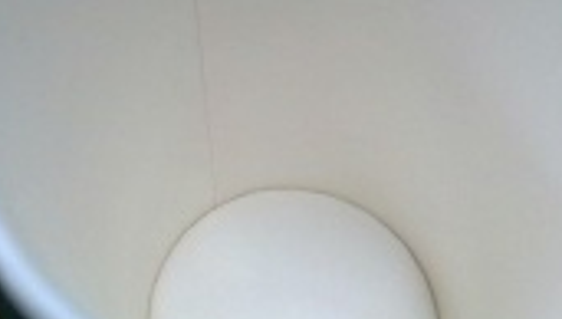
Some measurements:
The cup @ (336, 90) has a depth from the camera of 10 centimetres.
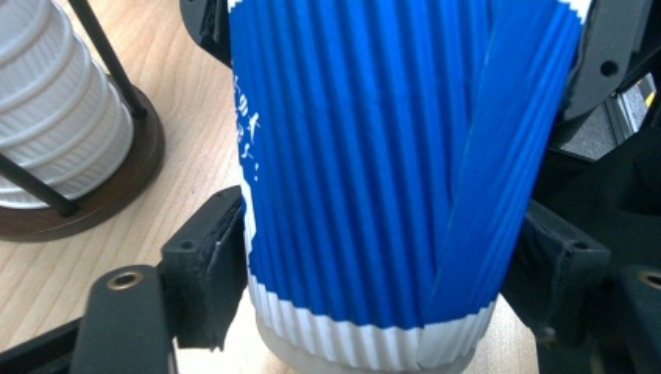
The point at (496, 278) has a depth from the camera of 6 centimetres.
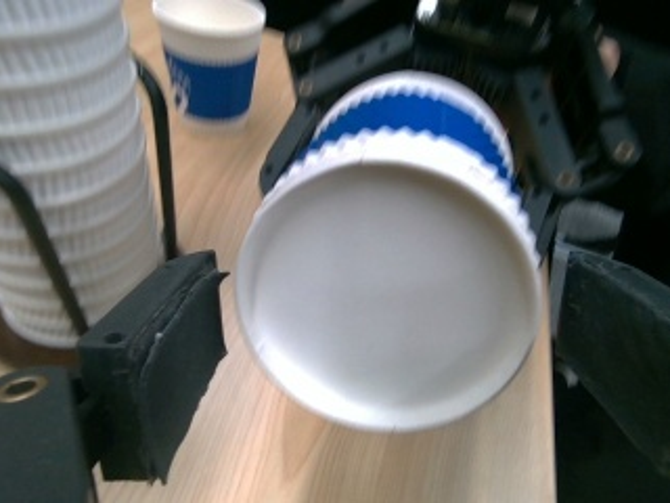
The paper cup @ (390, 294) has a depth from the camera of 10 centimetres.
